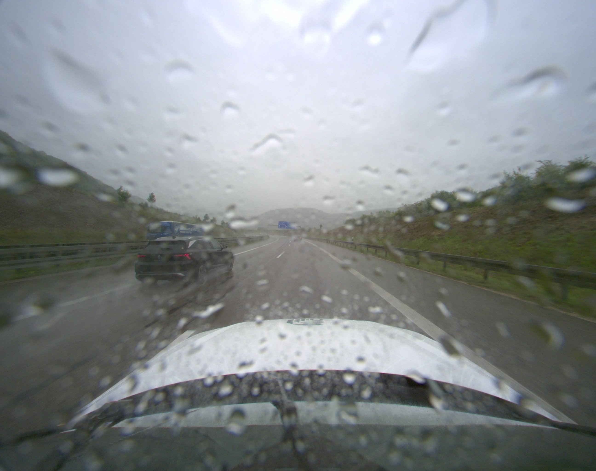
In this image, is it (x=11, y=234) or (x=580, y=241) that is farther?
(x=11, y=234)

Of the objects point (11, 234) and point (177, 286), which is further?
point (11, 234)

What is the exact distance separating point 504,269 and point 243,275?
819 centimetres

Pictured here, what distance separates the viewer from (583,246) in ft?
25.2

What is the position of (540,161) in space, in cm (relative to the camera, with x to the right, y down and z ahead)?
(1491, -450, 1397)

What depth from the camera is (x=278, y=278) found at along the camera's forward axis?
787 centimetres

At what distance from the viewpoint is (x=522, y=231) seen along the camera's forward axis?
420 inches

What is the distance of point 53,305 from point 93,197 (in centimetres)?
7346

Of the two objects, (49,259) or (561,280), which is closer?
(561,280)

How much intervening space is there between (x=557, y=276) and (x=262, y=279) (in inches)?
297

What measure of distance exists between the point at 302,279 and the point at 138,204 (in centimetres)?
8230

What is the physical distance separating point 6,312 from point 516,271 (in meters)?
10.7

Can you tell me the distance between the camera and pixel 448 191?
22.5m

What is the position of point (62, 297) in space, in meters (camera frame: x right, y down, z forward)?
(-4.66, 1.21, 4.33)

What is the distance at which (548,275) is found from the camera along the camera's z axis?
5063 mm

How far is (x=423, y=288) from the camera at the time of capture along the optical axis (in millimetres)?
6132

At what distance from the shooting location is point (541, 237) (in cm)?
942

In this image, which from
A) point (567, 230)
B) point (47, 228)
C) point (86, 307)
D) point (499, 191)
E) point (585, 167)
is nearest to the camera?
point (86, 307)

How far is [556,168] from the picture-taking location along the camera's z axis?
13485 mm

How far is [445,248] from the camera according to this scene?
13963 millimetres

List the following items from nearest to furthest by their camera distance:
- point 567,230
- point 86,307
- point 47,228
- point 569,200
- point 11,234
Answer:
point 86,307 < point 567,230 < point 569,200 < point 11,234 < point 47,228

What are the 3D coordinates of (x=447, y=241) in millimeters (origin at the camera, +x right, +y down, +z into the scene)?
(9803, 457, 15009)

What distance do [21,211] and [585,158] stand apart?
6037 centimetres
